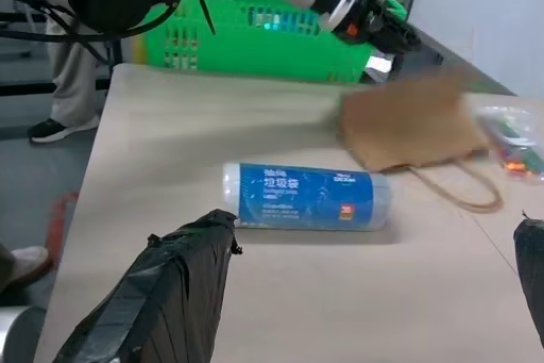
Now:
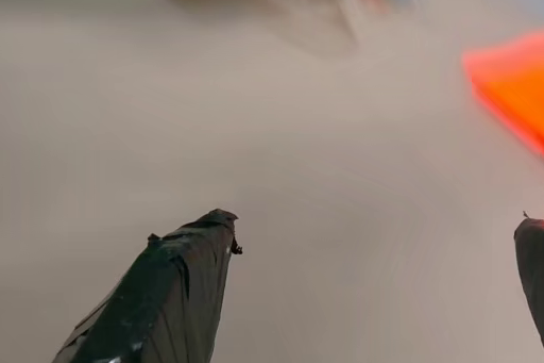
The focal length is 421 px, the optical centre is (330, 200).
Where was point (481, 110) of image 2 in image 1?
out of view
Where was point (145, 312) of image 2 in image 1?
on the gripper
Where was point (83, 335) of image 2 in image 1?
on the gripper
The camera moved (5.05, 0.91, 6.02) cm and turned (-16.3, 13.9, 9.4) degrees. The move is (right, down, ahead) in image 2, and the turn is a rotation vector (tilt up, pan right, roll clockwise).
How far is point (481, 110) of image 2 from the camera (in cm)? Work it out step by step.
In image 1: out of view, so can't triangulate
Depth by eye ~ 37.8 cm
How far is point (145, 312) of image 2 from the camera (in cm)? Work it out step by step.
In image 1: it moves with the camera, so can't triangulate
Depth by eye ~ 6.0 cm
